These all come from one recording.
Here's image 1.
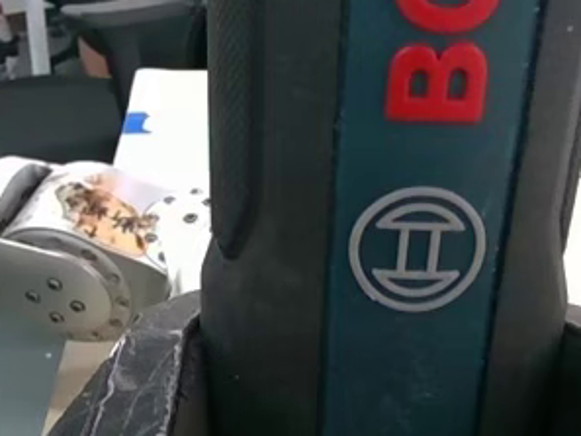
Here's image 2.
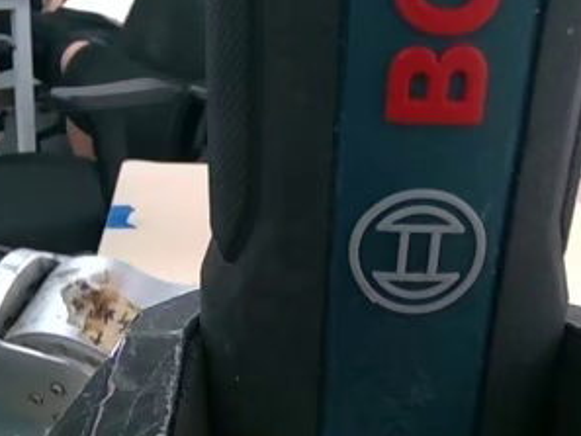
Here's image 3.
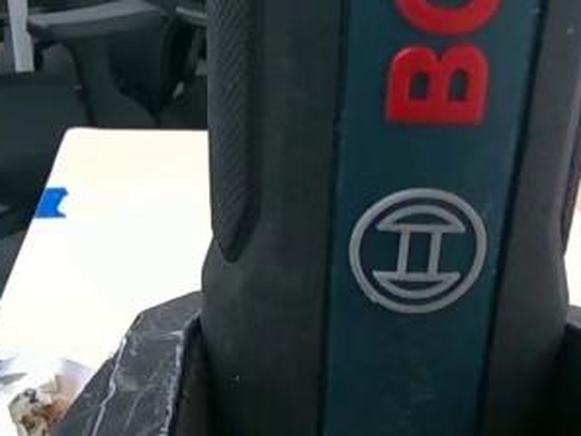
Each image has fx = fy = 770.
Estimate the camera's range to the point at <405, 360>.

It's about 6.9 cm away.

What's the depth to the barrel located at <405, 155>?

It's roughly 6.2 cm from the lens.

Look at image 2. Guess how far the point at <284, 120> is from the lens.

It's roughly 6.3 cm from the lens.

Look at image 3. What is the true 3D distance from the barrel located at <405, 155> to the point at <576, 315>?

My estimate is 3.1 cm.

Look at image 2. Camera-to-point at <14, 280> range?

I'd say 26.8 cm.

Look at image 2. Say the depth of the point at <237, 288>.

That's 7.1 cm.

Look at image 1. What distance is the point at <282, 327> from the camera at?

The point at <282, 327> sits about 7.0 cm away.

